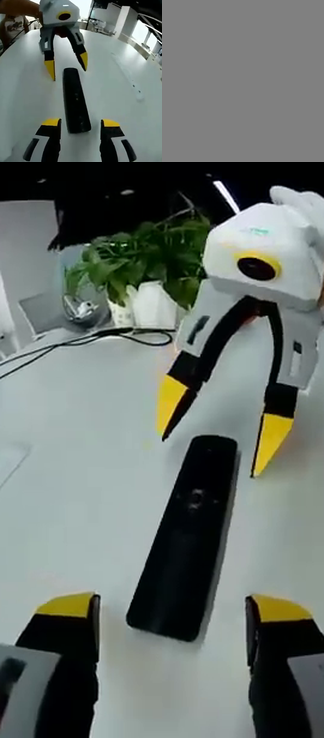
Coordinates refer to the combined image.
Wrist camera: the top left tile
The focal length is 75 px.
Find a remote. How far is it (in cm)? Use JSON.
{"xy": [75, 98], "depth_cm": 14.5}
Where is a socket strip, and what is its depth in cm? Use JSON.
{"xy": [127, 77], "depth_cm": 24.4}
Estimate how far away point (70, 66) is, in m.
0.217
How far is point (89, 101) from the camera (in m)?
0.159
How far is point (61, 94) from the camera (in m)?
0.157
